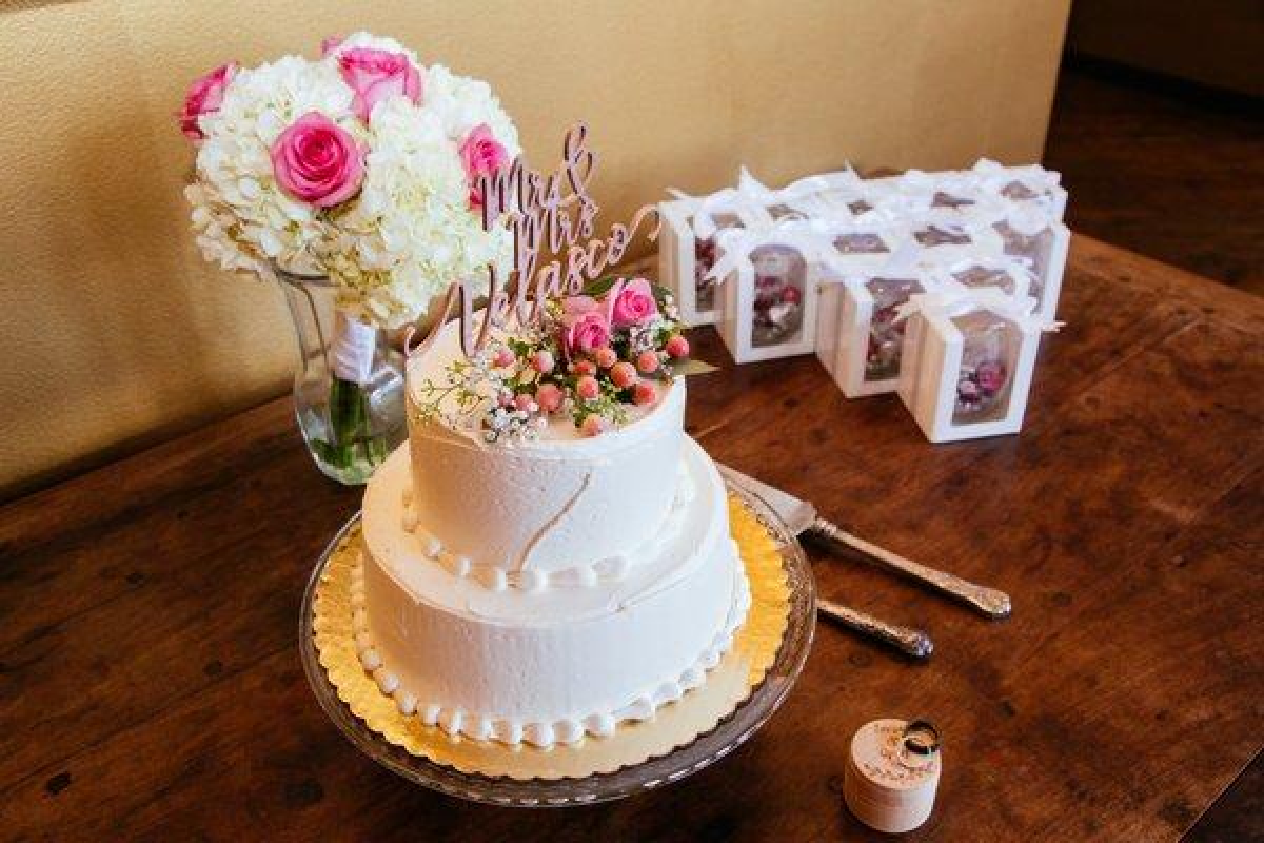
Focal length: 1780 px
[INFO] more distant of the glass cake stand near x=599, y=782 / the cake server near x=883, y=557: The cake server.
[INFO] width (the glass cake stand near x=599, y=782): 25 cm.
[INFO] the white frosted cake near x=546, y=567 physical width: 22 cm.
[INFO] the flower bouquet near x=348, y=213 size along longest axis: 26 cm.
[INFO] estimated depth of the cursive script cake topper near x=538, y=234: 100 cm.
